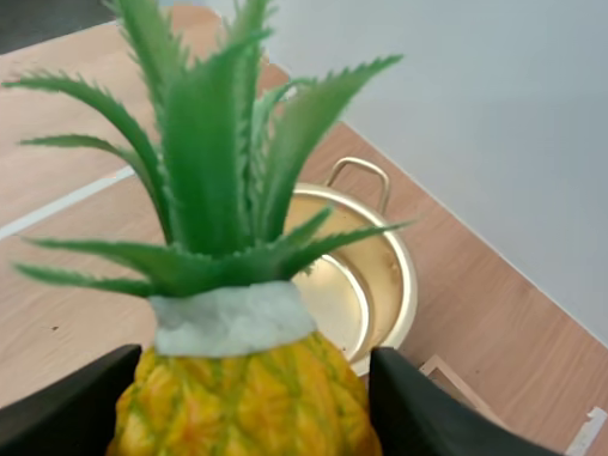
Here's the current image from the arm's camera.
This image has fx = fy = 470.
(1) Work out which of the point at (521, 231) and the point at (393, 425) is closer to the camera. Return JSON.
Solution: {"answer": "point at (393, 425)"}
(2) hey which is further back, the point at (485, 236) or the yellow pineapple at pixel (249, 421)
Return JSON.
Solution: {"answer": "point at (485, 236)"}
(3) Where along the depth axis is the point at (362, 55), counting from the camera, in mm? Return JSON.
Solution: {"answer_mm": 467}
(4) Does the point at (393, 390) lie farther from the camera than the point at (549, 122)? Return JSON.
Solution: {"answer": false}
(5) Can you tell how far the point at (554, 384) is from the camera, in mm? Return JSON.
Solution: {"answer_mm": 390}
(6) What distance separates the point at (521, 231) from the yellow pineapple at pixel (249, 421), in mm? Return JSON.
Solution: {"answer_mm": 409}
